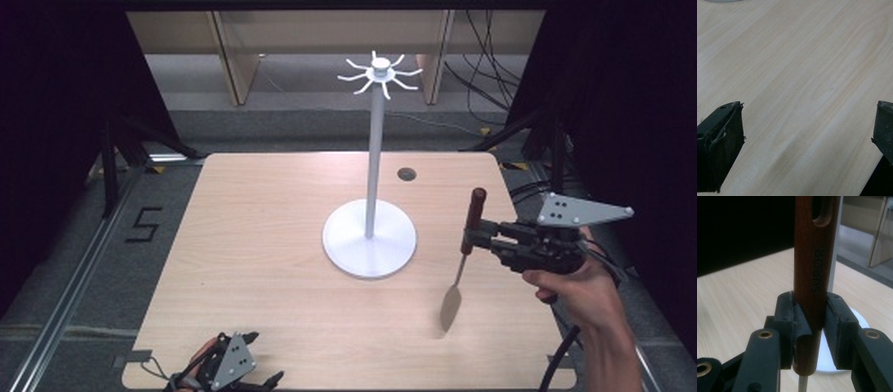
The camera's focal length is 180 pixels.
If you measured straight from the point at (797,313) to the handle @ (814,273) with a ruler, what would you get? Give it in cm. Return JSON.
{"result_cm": 2.2}

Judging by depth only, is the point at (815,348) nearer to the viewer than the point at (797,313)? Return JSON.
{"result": false}

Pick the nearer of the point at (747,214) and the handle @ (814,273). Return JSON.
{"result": "handle @ (814,273)"}

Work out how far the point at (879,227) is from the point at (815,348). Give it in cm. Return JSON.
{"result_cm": 189.4}

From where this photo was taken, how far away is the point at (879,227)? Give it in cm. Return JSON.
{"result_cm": 169.9}

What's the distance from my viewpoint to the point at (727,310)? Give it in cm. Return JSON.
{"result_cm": 47.7}

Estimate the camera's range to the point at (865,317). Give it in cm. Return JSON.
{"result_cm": 45.1}

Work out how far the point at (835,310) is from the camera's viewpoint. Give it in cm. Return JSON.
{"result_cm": 8.4}

